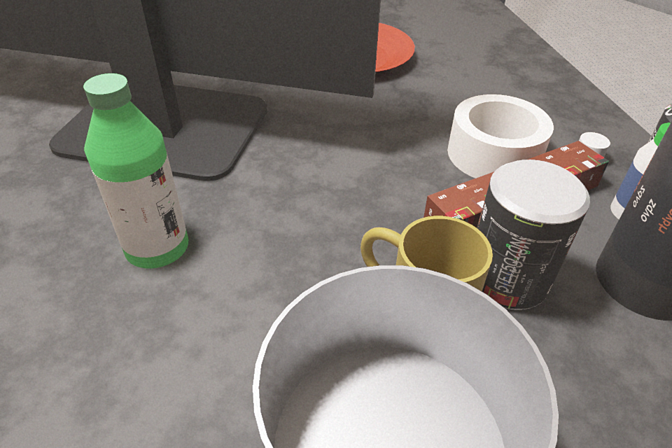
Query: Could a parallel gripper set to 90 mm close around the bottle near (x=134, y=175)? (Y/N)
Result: Y
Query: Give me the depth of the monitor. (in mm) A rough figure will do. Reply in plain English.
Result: Looking through the camera, the monitor is about 552 mm away.
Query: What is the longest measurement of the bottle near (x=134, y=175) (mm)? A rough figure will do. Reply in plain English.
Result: The overall length of the bottle near (x=134, y=175) works out to 173 mm.
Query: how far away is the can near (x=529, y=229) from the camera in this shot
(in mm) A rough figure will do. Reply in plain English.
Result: Looking through the camera, the can near (x=529, y=229) is about 387 mm away.
